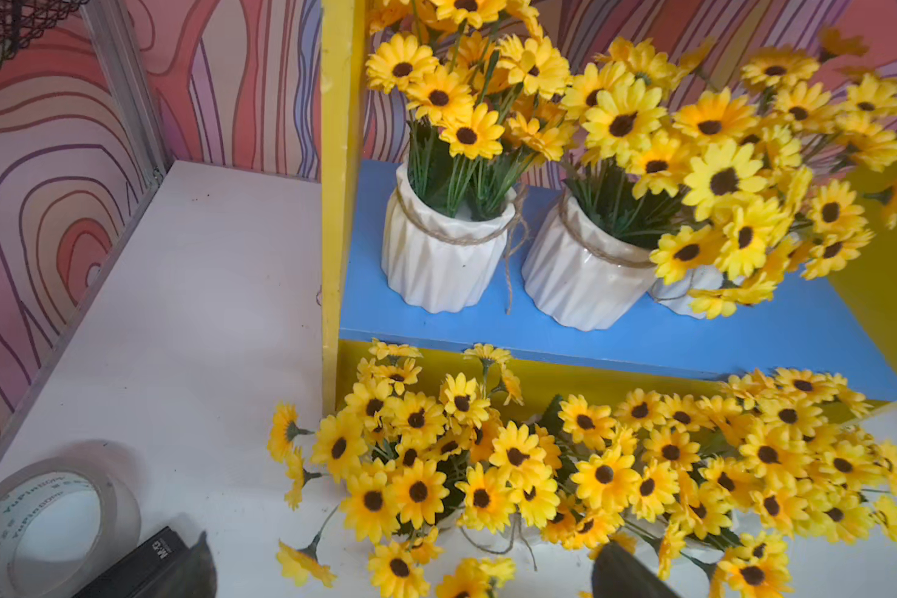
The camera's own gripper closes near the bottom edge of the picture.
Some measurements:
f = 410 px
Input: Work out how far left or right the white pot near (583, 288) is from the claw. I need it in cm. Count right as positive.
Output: 13.2
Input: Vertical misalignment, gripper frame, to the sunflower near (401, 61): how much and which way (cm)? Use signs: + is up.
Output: 11.3
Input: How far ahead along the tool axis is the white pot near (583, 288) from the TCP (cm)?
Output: 21.6
